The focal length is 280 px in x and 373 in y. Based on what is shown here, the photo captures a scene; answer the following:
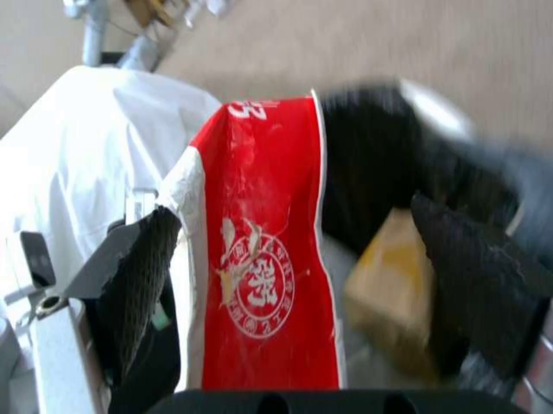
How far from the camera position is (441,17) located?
93.8 centimetres

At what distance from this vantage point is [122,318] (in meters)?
0.081

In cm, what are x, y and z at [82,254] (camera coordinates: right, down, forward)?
(-28.9, 5.5, 41.2)

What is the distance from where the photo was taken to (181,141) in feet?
1.549

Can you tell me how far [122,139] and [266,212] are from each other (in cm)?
36.1

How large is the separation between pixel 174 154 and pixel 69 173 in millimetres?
145

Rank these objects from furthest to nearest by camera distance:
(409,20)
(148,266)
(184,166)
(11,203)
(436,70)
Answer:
1. (409,20)
2. (436,70)
3. (11,203)
4. (184,166)
5. (148,266)

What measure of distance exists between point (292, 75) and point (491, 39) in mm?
749

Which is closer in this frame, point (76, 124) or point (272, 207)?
point (272, 207)

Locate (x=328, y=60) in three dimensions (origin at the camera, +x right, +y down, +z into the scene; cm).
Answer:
(22.1, -46.9, 120.6)

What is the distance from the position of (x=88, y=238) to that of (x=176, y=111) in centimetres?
20.4

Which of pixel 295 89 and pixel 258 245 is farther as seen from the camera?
pixel 295 89

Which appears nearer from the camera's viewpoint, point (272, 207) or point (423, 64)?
point (272, 207)

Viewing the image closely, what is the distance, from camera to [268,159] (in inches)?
5.86

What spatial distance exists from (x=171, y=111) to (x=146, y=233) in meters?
0.424

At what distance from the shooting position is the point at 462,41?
0.834m

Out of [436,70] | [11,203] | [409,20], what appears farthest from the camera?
[409,20]

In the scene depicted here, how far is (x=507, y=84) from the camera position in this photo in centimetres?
68.6

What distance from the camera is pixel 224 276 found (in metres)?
0.144

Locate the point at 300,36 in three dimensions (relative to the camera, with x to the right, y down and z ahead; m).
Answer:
(0.124, -0.668, 1.470)

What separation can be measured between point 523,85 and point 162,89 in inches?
31.75

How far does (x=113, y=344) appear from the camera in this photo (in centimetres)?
7.6

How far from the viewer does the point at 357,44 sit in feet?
3.732
